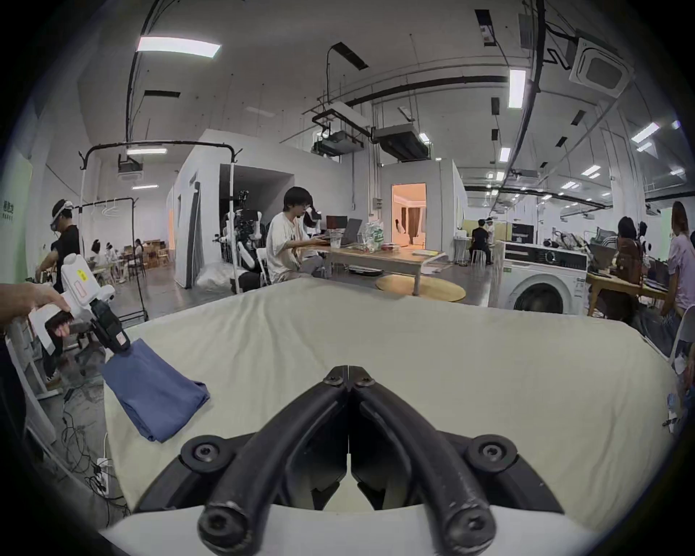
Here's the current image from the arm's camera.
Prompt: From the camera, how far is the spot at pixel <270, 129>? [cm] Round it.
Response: Seen from the camera, the spot at pixel <270, 129> lies at a depth of 443 cm.

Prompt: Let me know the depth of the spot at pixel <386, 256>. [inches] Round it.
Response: The estimated depth of the spot at pixel <386, 256> from the camera is 44 in.

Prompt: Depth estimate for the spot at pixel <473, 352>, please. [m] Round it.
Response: From the viewpoint of this photo, the spot at pixel <473, 352> is 0.46 m away.

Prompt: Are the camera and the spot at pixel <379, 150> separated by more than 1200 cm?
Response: nope

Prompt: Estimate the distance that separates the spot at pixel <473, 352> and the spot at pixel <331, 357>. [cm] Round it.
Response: The Euclidean distance from the spot at pixel <473, 352> to the spot at pixel <331, 357> measures 37 cm.

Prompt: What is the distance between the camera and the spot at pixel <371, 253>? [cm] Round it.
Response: The distance from the camera to the spot at pixel <371, 253> is 120 cm.

